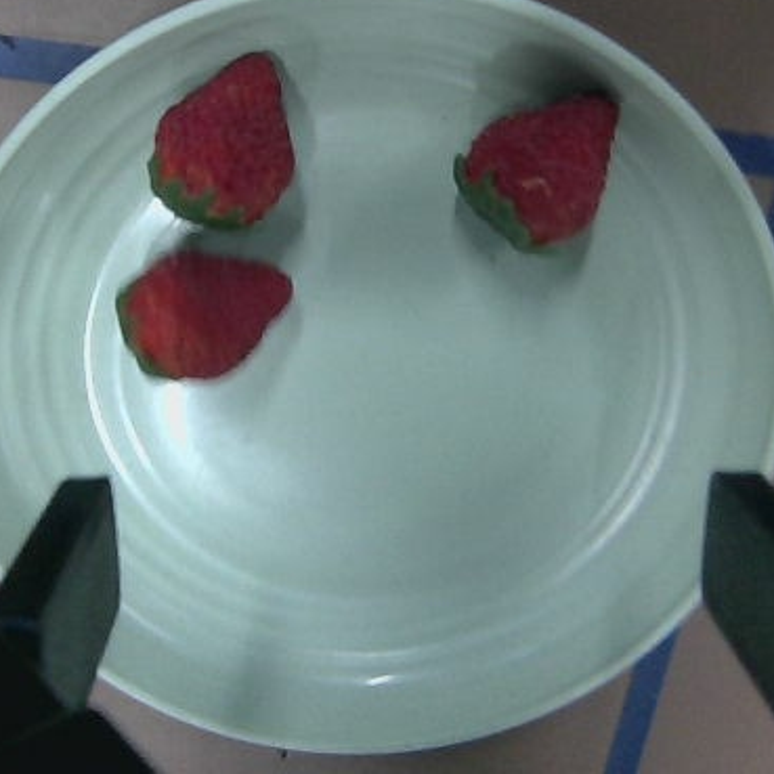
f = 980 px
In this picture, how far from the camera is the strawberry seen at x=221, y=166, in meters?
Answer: 0.197
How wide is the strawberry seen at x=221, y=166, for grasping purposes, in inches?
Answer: 1.2
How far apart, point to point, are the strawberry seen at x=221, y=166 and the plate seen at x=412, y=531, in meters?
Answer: 0.110
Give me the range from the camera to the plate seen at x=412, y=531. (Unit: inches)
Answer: 9.8
